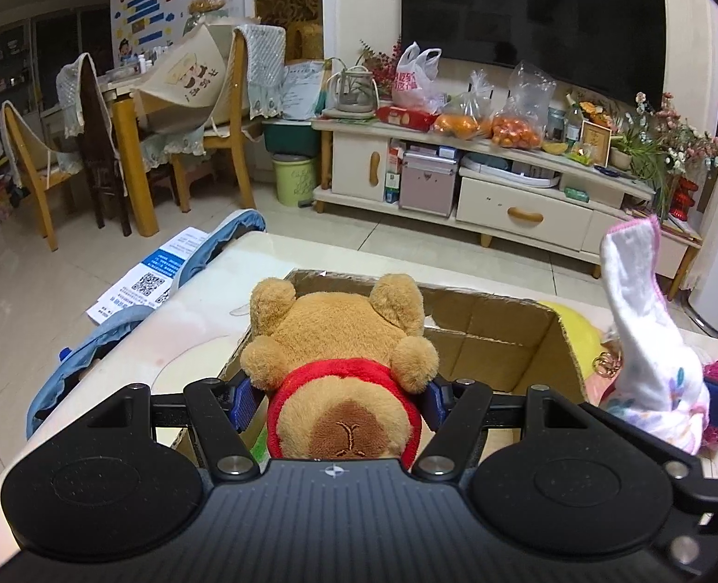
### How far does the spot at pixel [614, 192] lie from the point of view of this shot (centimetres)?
About 101.4cm

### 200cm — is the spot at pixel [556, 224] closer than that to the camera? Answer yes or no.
Yes

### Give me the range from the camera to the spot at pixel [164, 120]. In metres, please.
About 1.156m

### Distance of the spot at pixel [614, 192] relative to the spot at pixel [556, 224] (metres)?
About 0.279m

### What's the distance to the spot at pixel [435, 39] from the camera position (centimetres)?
About 109.4cm

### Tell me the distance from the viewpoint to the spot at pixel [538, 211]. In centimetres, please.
About 113.3cm

